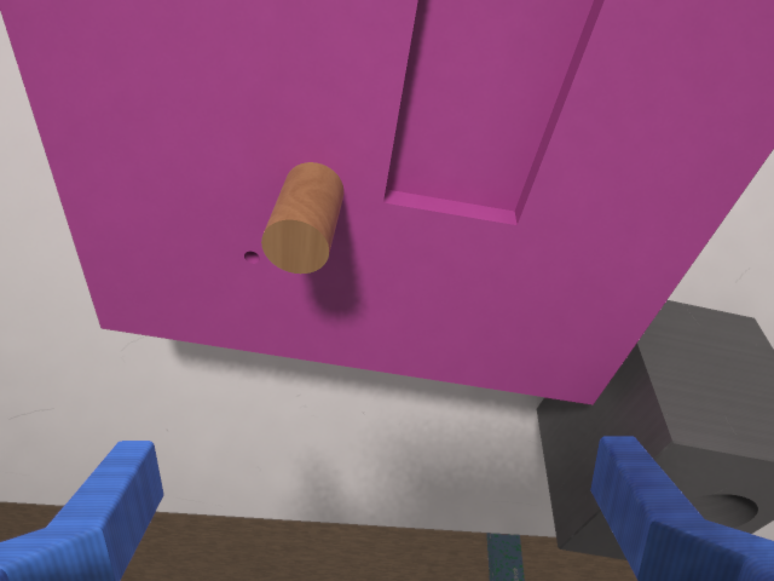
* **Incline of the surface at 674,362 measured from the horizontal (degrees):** 90
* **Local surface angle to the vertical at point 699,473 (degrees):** 90
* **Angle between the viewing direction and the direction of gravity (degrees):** 43
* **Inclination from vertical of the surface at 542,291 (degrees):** 90
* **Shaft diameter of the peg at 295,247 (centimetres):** 1.4
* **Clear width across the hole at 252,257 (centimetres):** 0.4
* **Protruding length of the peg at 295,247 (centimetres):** 2.3
